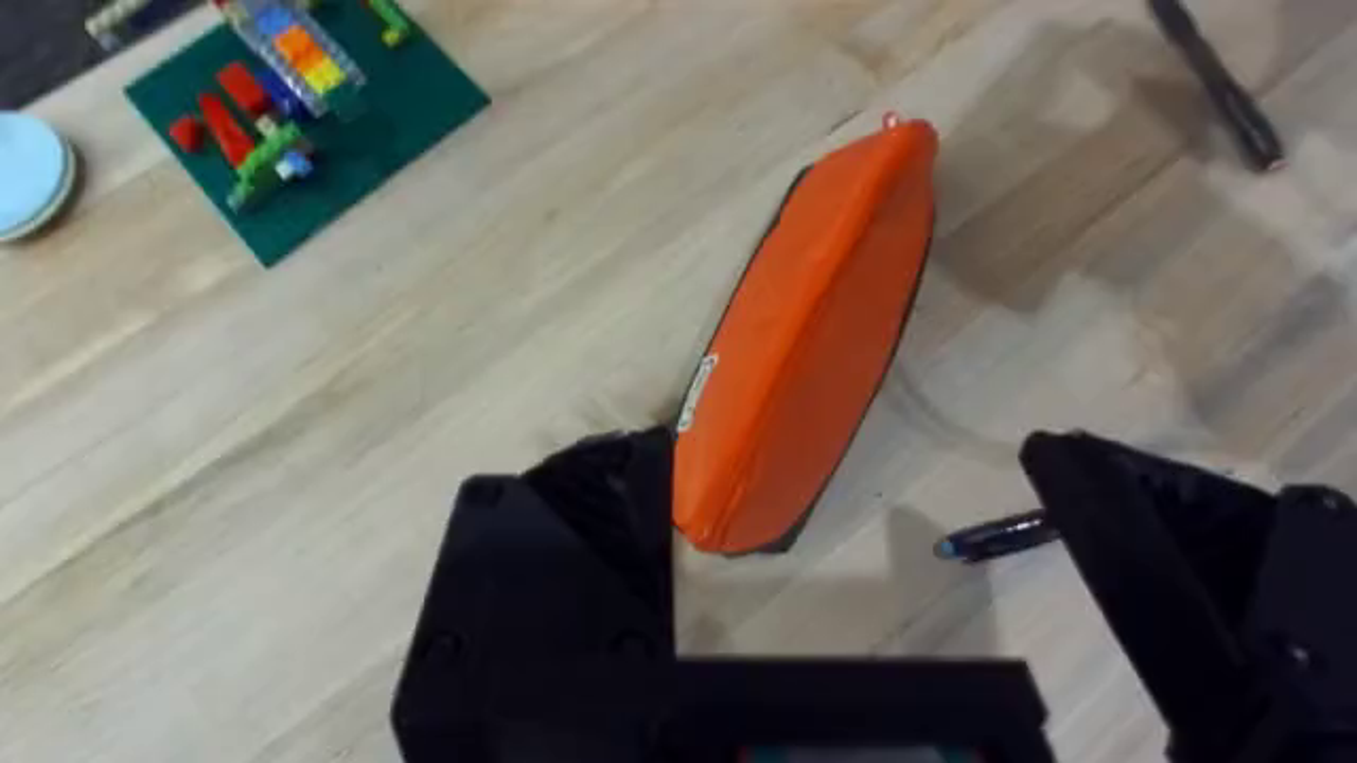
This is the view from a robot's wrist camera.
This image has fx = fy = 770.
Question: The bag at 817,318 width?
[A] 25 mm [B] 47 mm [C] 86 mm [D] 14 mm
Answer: [C] 86 mm

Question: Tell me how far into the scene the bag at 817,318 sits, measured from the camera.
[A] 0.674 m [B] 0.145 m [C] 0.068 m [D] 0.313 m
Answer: [D] 0.313 m

